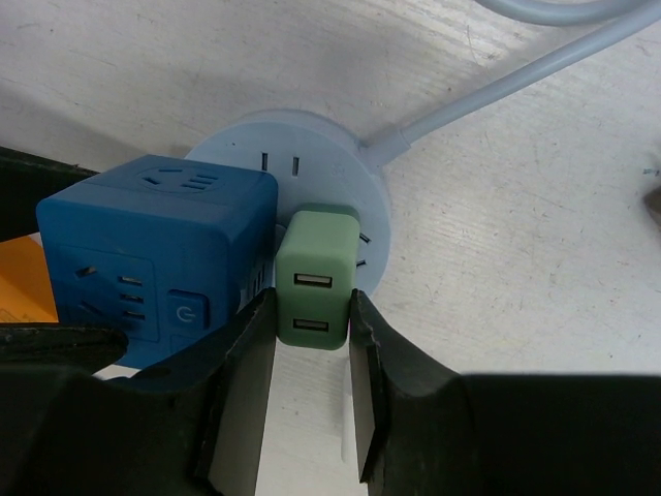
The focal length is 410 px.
From the tips of the fingers, how far is it to the green USB plug? Tell me briefly.
=> Close to 2.5 cm.
left or right to line up w/ the blue cube socket? Tell me briefly.
=> Left.
